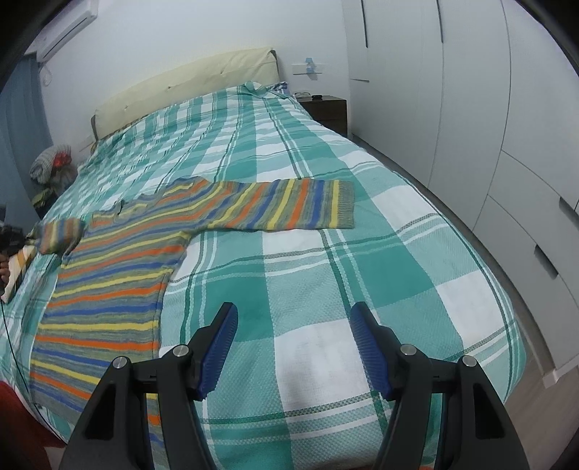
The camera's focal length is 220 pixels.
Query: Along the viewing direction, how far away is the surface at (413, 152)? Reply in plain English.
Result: Roughly 113.2 cm from the viewpoint.
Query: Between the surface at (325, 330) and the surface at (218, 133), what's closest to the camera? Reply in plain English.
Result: That's the surface at (325, 330).
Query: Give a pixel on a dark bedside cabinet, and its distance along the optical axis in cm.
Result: (328, 109), 142.7 cm
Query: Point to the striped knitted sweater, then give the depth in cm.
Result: (119, 260), 29.8 cm
